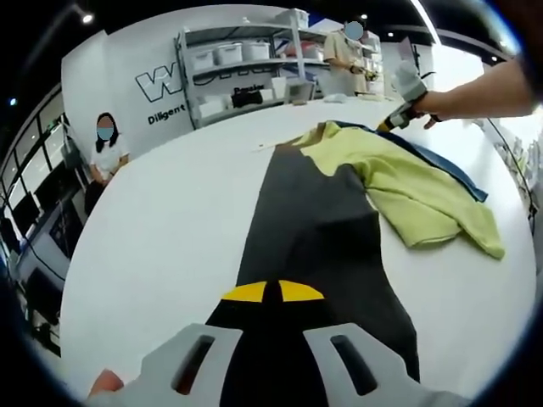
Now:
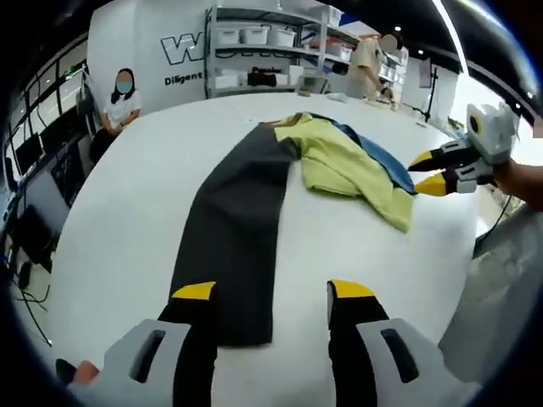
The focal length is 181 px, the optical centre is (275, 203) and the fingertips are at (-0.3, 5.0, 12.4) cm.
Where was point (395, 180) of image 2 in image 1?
[472, 192]
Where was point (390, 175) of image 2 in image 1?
[468, 188]
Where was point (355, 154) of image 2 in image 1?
[427, 170]
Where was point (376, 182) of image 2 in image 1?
[465, 205]
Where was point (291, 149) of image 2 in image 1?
[356, 181]
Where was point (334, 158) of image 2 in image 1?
[407, 182]
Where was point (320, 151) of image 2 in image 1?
[387, 175]
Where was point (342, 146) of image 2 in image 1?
[409, 162]
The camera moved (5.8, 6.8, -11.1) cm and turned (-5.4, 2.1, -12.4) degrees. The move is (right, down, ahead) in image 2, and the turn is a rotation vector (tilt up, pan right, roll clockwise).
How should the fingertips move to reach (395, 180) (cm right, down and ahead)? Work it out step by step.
Match in image 1: (472, 192)
Lens distortion: too large to triangulate
Depth by eye ~ 25.1 cm
Right of the camera ~ 20.0 cm
Down from the camera ~ -3.9 cm
Offset = (right, down, depth) - fingertips = (20.0, -3.9, 25.1) - (-0.3, 5.0, 12.4) = (20.3, -8.9, 12.7) cm
Between the fingers? no
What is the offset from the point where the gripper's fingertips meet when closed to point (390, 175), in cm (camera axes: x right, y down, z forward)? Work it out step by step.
Match in image 1: (468, 188)
Lens distortion: too large to triangulate
Depth by eye ~ 25.1 cm
Right of the camera ~ 19.0 cm
Down from the camera ~ -4.7 cm
Offset = (right, down, depth) - fingertips = (19.0, -4.7, 25.1) - (-0.3, 5.0, 12.4) = (19.3, -9.7, 12.7) cm
Between the fingers? no
